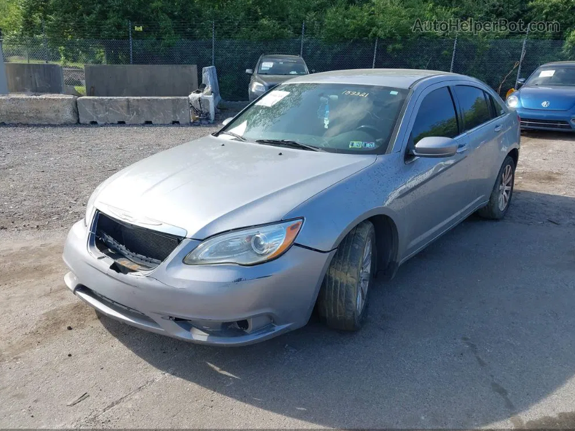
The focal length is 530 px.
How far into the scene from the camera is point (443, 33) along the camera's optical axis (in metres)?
21.0

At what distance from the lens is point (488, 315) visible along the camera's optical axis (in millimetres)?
3963

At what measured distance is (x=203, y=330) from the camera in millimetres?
3026

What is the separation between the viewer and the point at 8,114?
12563 millimetres

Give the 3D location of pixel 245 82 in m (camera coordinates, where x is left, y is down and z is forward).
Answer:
(1.54, -4.89, 19.59)

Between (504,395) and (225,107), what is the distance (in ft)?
50.8

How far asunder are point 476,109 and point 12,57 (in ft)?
63.4

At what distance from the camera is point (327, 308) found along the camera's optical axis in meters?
3.41

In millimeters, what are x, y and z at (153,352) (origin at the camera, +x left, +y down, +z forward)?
(851, 871, 3405)

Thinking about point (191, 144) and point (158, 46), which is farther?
point (158, 46)

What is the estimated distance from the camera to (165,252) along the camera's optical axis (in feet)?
10.2

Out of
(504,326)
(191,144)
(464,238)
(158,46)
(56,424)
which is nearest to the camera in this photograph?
(56,424)

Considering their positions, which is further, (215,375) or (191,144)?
(191,144)

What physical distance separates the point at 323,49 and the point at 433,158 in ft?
54.8

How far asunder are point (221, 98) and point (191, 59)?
1.94m

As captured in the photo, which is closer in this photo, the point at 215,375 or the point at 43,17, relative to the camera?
the point at 215,375

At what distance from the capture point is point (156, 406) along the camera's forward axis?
2.91 m

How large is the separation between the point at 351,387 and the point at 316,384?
7.9 inches

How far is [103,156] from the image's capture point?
9122 millimetres

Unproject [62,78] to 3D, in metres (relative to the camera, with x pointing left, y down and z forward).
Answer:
(7.15, -4.36, 16.96)

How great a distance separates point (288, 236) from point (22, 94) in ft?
42.6

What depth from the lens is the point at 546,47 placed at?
20.2m

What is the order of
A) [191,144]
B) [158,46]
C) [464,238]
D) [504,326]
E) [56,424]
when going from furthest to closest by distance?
[158,46] → [464,238] → [191,144] → [504,326] → [56,424]
